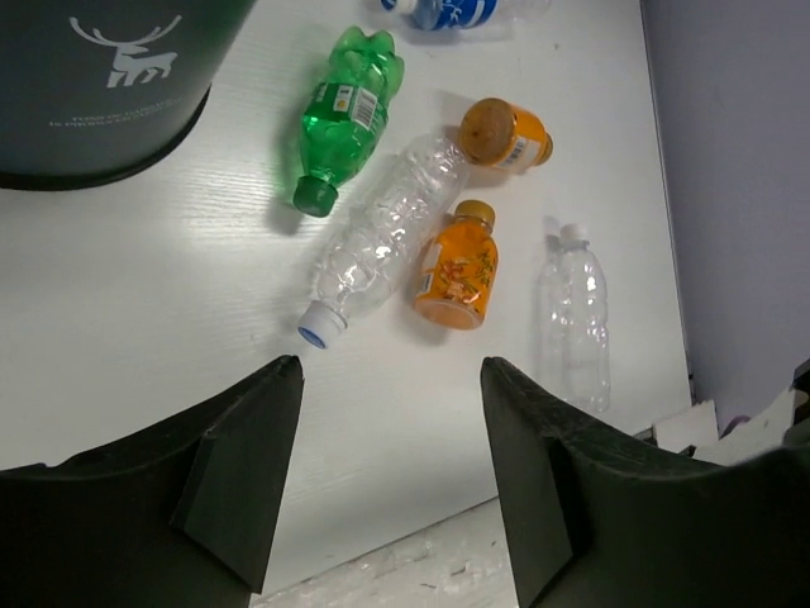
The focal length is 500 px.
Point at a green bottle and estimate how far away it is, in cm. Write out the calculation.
Position in the image: (344, 120)
Edge pixels: (309, 105), (379, 137)
Size in pixels = sqrt((379 - 309)^2 + (137 - 105)^2) = 77 px
Actual size ≈ 5.7 cm
Distance = focal length * actual size / size in pixels = 500 * 5.7 / 77 = 37.0 cm
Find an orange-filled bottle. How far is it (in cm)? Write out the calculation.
Position in the image: (460, 265)
Edge pixels: (446, 325), (474, 200)
Size in pixels = sqrt((474 - 446)^2 + (325 - 200)^2) = 128 px
Actual size ≈ 12.1 cm
Distance = focal length * actual size / size in pixels = 500 * 12.1 / 128 = 47.3 cm
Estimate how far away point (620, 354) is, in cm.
65.4
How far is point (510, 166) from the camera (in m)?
0.489
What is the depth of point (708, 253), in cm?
78.0
